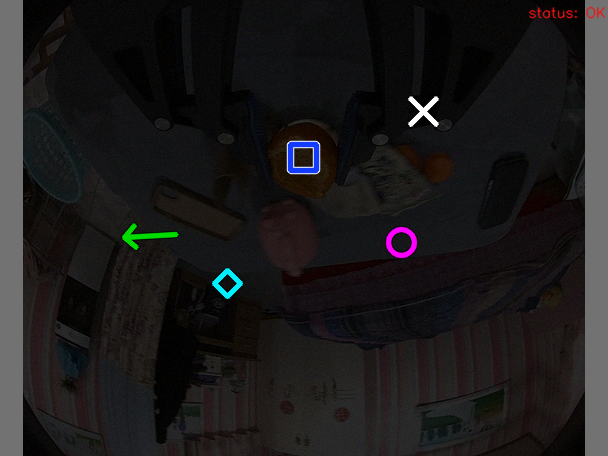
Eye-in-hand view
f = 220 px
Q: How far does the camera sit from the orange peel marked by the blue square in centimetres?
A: 9.6 cm
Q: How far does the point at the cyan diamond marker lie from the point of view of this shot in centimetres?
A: 200.4 cm
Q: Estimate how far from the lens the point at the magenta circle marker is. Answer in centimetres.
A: 36.2 cm
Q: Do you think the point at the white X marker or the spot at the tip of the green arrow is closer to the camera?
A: The point at the white X marker
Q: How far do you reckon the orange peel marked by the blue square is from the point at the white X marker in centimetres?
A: 5.7 cm
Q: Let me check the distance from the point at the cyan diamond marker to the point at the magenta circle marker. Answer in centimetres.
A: 194.7 cm
